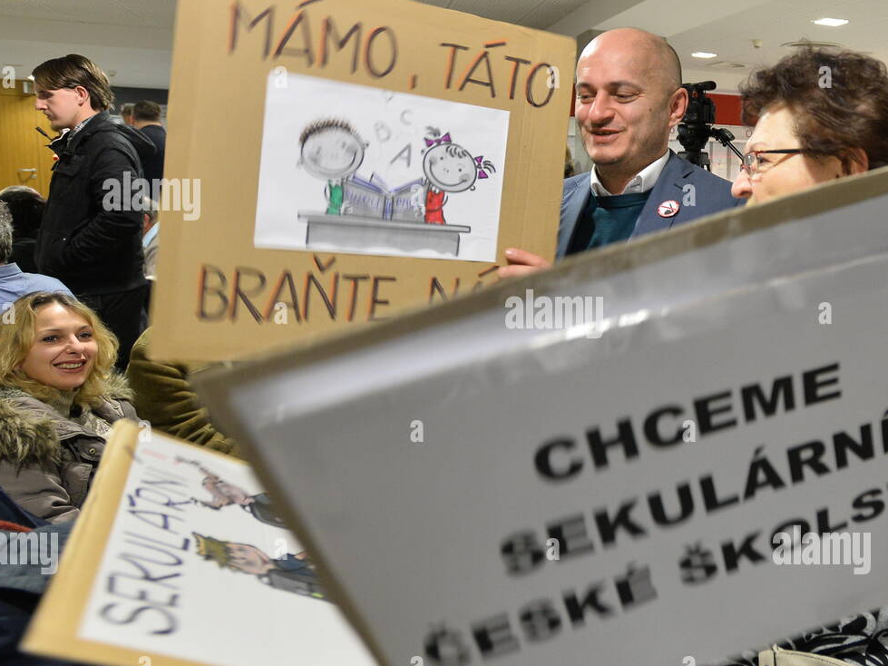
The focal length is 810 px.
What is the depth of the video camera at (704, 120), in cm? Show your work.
Edges: (709, 80), (740, 161)
True size ≈ 30.7 cm
Apparent size = √((740 − 709)² + (161 − 80)²) = 87 px
Distance from the camera = focal length × true size ÷ apparent size = 810 × 30.7 ÷ 87 = 285.8 cm
